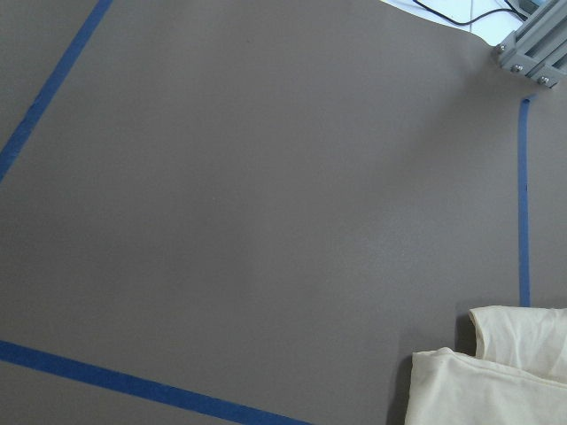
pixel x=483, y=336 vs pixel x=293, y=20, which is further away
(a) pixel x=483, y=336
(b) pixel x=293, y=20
b
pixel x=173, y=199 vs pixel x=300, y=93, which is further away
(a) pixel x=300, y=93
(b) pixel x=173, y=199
a
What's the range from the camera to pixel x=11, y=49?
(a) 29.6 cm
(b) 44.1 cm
a
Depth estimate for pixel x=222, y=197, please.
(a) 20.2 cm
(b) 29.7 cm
b
